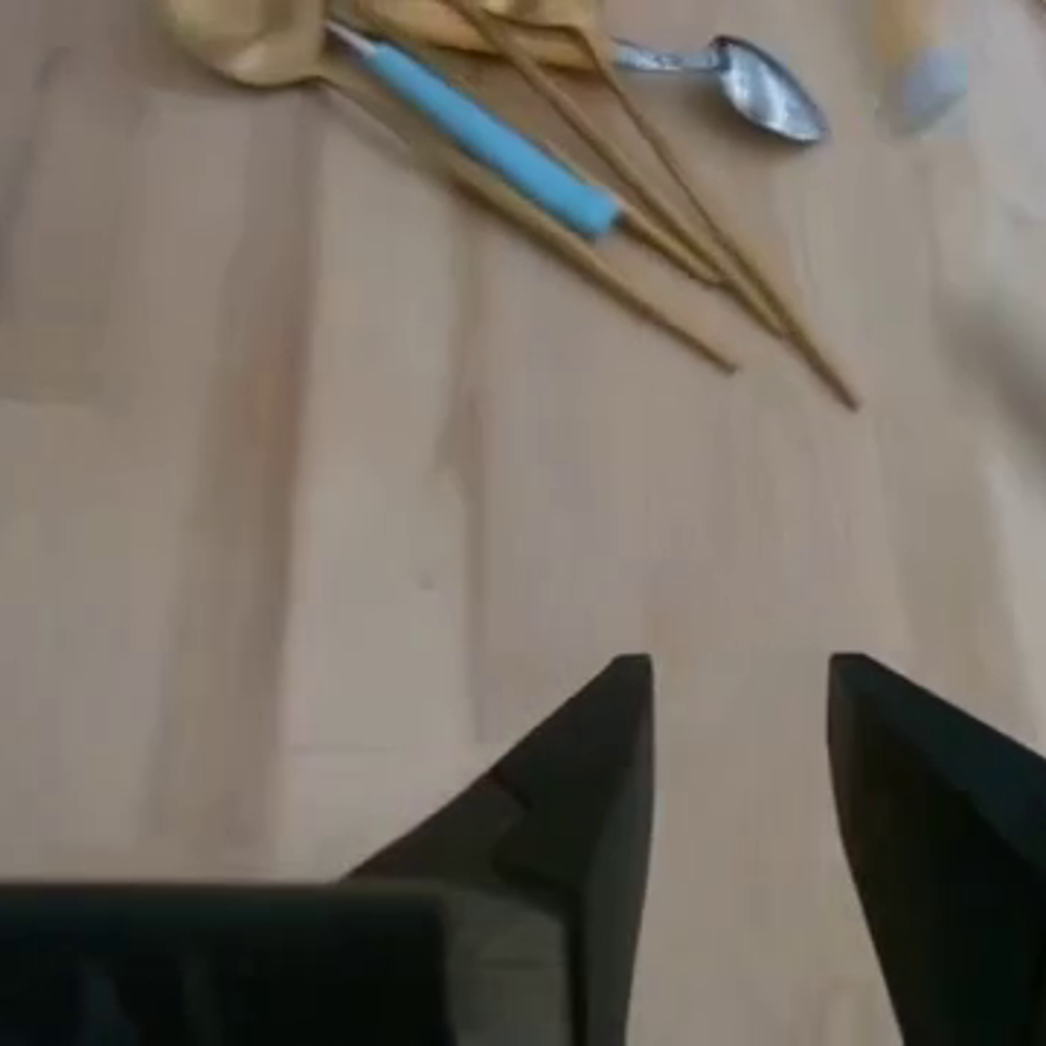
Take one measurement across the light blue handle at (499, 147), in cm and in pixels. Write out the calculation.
Real span ≈ 8.8 cm
Opposite edges: (366, 57), (611, 224)
Span in the image = √((611 − 366)² + (224 − 57)²) = 297 px
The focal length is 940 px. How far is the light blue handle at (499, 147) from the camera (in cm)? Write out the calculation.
Depth = focal length × real span ÷ span in the image = 940 × 8.8 ÷ 297 = 27.9 cm
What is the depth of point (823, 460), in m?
0.310
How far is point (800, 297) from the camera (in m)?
0.332
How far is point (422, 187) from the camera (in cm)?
28.1
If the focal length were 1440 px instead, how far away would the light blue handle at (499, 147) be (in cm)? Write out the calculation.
Depth = focal length × real span ÷ span in the image = 1440 × 8.8 ÷ 297 = 42.7 cm
